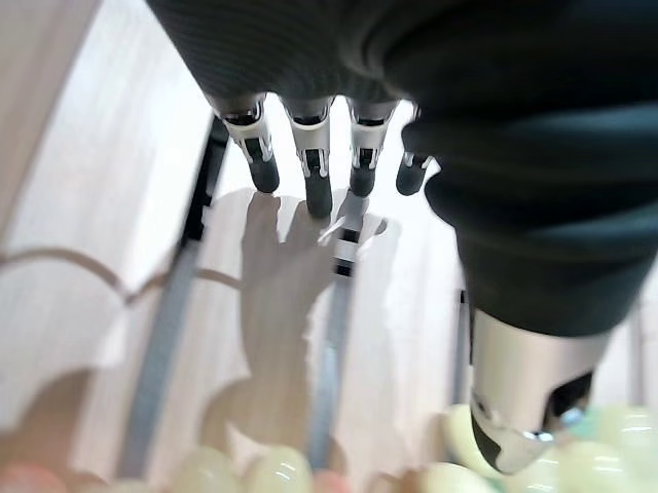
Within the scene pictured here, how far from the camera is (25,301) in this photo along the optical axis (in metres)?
0.123

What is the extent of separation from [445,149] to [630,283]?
0.034 m

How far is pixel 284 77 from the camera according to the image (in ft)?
0.249

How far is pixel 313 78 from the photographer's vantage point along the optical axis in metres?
0.075

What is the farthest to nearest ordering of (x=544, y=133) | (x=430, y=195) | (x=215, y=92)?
1. (x=215, y=92)
2. (x=430, y=195)
3. (x=544, y=133)

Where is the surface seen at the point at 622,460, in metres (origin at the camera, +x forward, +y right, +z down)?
(0.140, 0.124, 0.085)

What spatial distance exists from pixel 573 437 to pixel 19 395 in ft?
0.779

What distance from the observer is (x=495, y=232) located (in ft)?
0.162

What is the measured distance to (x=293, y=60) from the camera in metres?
0.068

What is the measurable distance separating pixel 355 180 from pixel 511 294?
0.138 meters

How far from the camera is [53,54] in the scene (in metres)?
0.139

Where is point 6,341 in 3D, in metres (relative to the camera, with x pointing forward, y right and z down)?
(0.120, -0.125, 0.029)

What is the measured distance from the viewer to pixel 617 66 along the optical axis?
0.120 ft

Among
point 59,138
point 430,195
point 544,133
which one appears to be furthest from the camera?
point 59,138

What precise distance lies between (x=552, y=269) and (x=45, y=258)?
0.169 meters

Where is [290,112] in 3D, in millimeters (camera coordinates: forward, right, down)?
(120, -18, -57)

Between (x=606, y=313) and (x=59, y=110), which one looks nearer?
(x=606, y=313)

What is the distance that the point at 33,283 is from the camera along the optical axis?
12.5 centimetres

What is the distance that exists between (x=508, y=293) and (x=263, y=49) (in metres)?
0.067

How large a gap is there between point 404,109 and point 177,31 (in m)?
0.160

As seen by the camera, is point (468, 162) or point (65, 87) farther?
point (65, 87)

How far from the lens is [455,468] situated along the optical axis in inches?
5.01

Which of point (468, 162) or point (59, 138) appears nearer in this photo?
point (468, 162)
